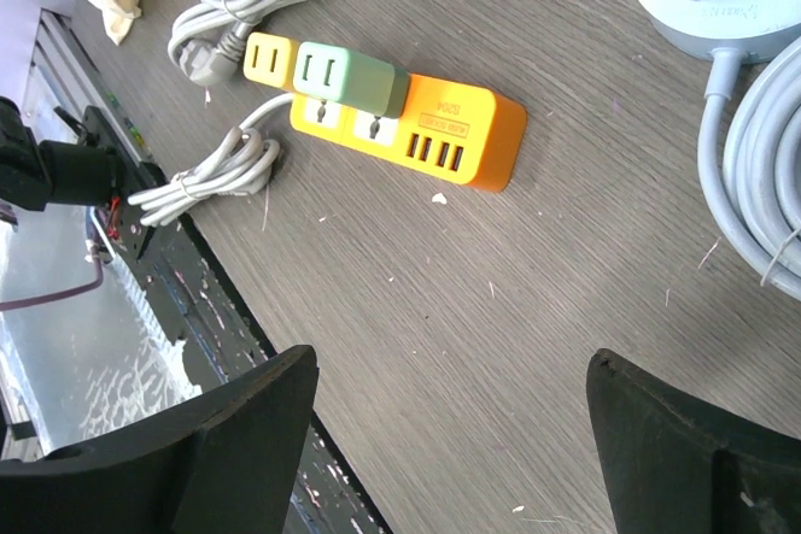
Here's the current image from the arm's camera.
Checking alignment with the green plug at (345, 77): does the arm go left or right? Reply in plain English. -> Left, no doubt.
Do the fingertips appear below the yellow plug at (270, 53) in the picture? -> Yes.
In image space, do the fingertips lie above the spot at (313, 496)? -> Yes.
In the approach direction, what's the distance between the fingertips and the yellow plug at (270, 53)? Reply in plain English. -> Still 19.9 centimetres.
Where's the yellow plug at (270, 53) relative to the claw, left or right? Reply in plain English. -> The answer is left.
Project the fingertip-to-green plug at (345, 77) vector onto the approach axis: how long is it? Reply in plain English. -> 15.8 centimetres in the pointing direction.
